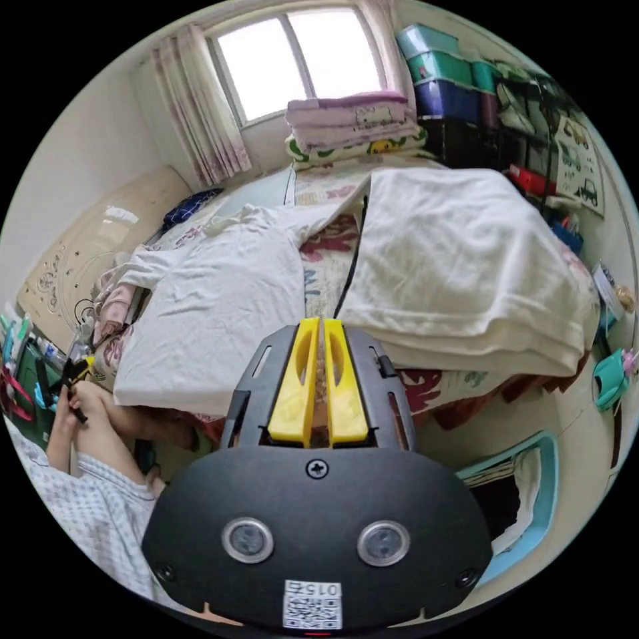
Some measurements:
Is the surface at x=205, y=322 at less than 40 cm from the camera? No
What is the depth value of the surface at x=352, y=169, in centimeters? 126.0 cm
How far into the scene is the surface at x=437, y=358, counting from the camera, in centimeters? 25.9 cm
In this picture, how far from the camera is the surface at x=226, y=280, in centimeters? 58.2 cm
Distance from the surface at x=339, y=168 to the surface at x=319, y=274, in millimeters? 1488 mm
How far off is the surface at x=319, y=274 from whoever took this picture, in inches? 21.7 in
